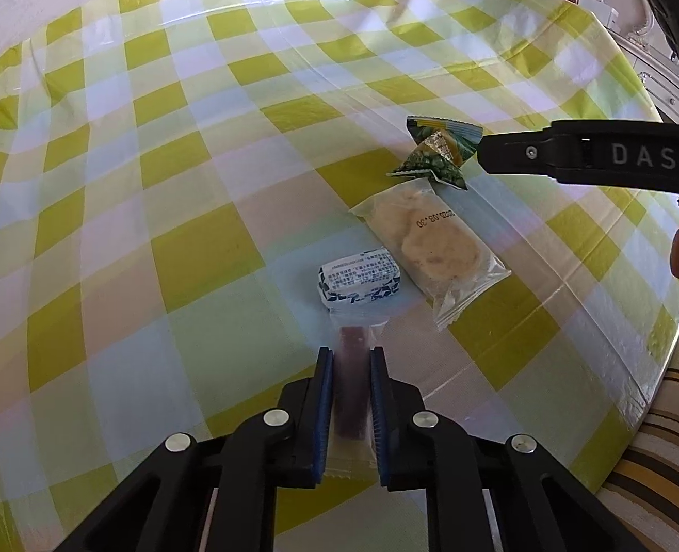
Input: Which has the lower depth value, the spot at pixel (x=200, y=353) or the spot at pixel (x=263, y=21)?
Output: spot at pixel (x=200, y=353)
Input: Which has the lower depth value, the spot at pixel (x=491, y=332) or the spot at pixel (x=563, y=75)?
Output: spot at pixel (x=491, y=332)
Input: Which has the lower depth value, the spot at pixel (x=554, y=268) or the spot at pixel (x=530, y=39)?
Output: spot at pixel (x=554, y=268)
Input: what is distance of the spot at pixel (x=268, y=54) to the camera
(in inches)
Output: 11.7
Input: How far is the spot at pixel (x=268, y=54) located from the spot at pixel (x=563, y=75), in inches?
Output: 15.0
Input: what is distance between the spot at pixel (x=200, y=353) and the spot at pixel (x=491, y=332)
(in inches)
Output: 5.3
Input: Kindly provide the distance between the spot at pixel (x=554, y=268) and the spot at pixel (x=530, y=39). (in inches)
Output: 15.0
